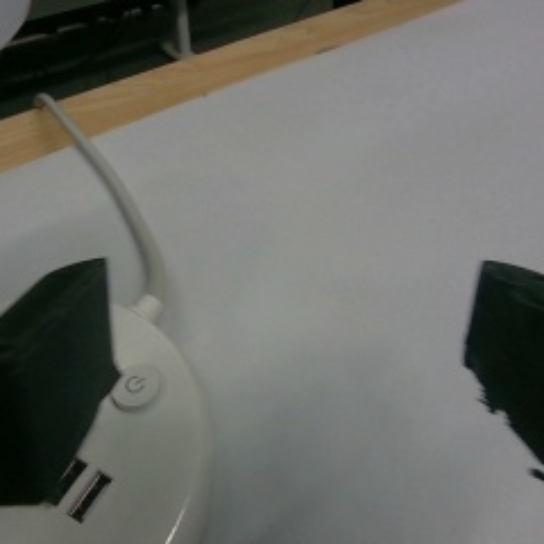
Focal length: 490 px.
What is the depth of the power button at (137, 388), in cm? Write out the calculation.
Real size ≈ 1.4 cm
Opposite edges: (137, 366), (137, 409)
Apparent size = 409 − 366 = 43 px
Distance = focal length × real size ÷ apparent size = 490 × 1.4 ÷ 43 = 16.0 cm
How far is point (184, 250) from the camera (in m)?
0.236
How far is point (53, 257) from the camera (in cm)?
23.3
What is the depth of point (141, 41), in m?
1.643
